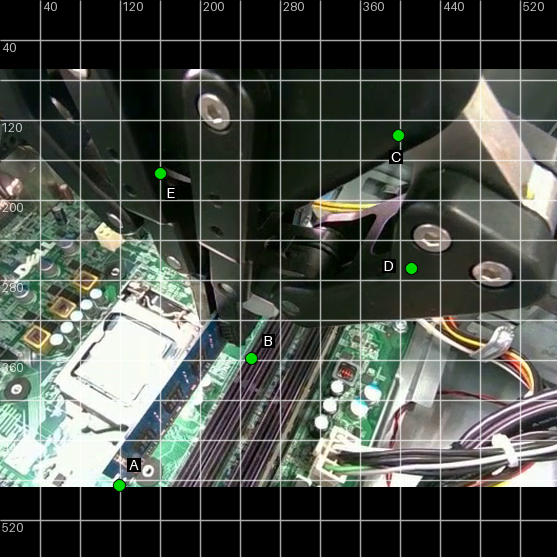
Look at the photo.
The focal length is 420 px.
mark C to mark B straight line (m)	0.152
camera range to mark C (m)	0.064
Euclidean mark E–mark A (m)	0.141
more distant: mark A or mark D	mark A
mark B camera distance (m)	0.200
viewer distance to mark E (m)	0.093
